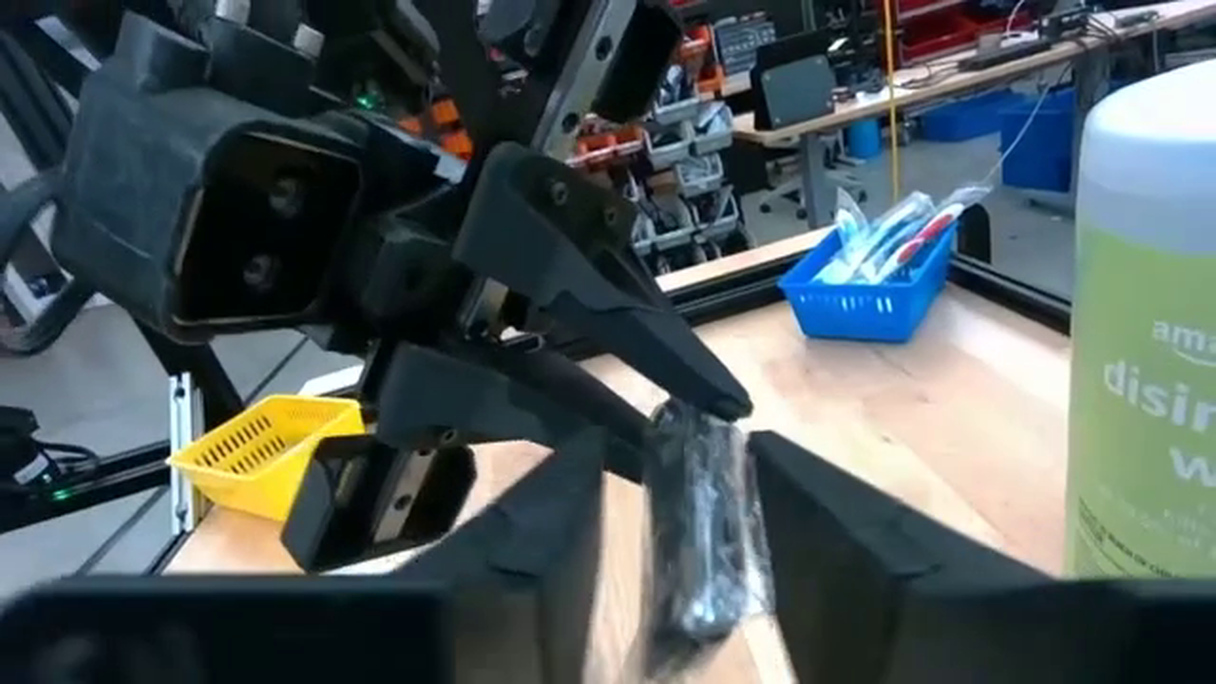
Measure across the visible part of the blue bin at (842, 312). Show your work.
True span ~ 14.0 cm
Edges: (781, 290), (943, 282)
Span in the image = sqrt((943 - 781)**2 + (290 - 282)**2) = 162 px
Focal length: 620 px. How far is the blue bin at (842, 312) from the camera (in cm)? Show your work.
Distance = focal length * true span / span in the image = 620 * 14.0 / 162 = 53.6 cm
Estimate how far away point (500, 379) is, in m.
0.149
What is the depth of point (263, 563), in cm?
45.5
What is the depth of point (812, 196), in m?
2.477
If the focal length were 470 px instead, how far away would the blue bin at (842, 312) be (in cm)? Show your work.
Distance = focal length * true span / span in the image = 470 * 14.0 / 162 = 40.6 cm
